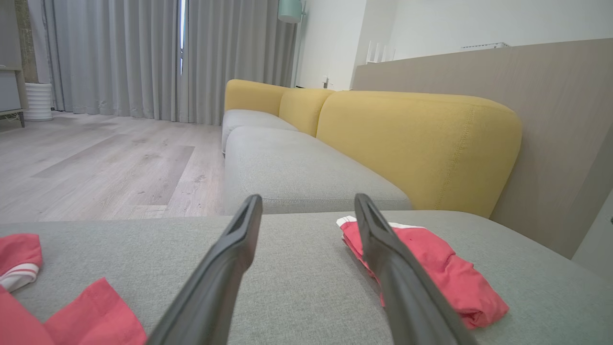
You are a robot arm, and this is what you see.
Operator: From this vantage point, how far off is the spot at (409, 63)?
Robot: The distance between the lens and the spot at (409, 63) is 1.29 metres.
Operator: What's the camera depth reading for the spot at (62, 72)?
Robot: Along the camera's viewing axis, the spot at (62, 72) is 2.59 metres out.
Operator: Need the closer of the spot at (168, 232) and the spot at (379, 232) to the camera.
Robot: Of the spot at (379, 232) and the spot at (168, 232), the one nearer the lens is the spot at (379, 232).
